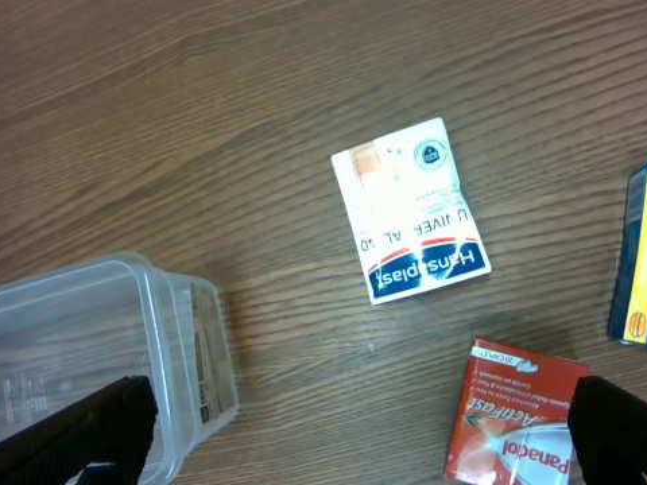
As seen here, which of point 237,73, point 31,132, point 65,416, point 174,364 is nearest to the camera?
point 65,416

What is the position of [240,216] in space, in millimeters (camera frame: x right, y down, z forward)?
(-65, -21, 356)

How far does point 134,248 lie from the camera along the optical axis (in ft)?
1.241

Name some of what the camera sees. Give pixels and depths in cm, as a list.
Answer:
- red Panadol box (522, 418): 25.3 cm
- white Hansaplast box (411, 216): 28.1 cm

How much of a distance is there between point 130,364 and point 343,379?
0.177 m

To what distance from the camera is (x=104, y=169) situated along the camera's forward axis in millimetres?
397

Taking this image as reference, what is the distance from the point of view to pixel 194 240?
0.364 meters

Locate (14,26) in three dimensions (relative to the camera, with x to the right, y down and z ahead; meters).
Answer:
(-0.302, -0.212, 0.448)

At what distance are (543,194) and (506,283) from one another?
0.068 m

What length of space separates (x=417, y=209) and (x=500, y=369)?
11.2cm

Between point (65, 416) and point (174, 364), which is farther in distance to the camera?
point (174, 364)

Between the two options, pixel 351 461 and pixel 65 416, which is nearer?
pixel 65 416

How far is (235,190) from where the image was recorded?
0.360 m

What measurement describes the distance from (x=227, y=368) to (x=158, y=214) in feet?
0.473

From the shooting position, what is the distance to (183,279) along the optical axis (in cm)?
29.8

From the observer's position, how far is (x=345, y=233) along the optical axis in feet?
1.084

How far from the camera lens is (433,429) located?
29.6cm

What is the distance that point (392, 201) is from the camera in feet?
0.937
